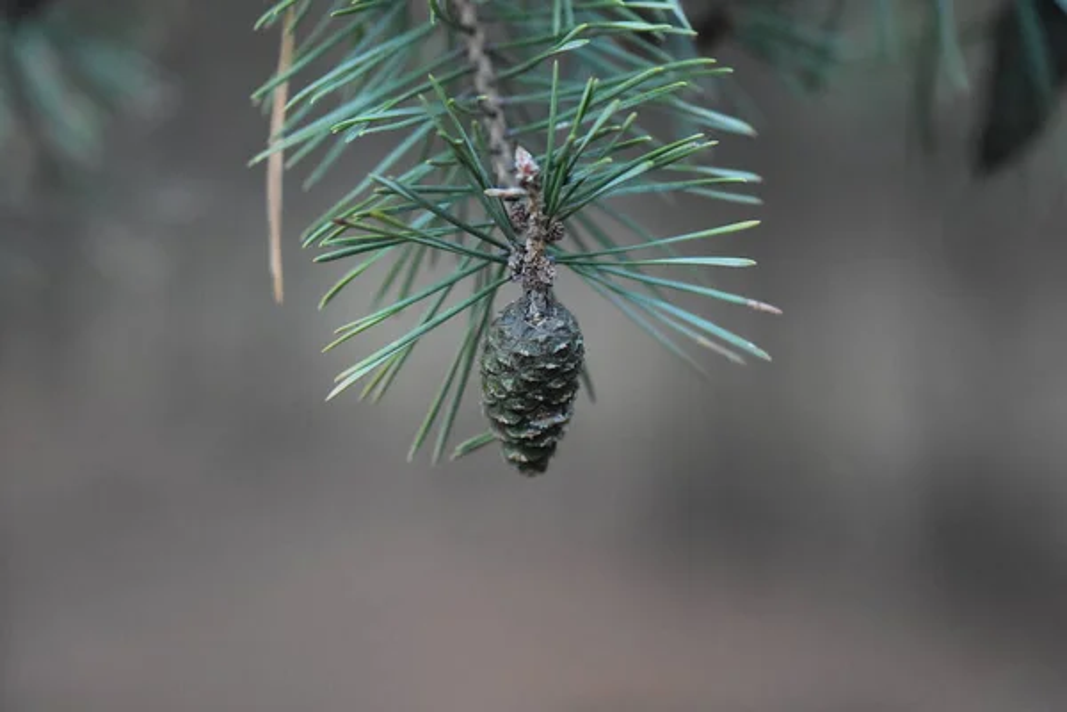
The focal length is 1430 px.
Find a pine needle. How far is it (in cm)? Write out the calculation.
Pixel: (278, 157)
Edges: (274, 299), (285, 11)
Size in the image = √((285 − 274)² + (299 − 11)²) = 288 px
Physical size ≈ 7.0 cm
Distance from the camera = focal length × physical size / size in the image = 1430 × 7.0 / 288 = 34.8 cm
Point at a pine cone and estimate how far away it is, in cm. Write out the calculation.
Pixel: (530, 380)
Edges: (525, 474), (529, 296)
Size in the image = √((529 − 525)² + (474 − 296)²) = 178 px
Physical size ≈ 3.7 cm
Distance from the camera = focal length × physical size / size in the image = 1430 × 3.7 / 178 = 29.7 cm
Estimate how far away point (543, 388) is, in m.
0.30
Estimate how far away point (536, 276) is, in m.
0.30
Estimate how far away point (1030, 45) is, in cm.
40.0
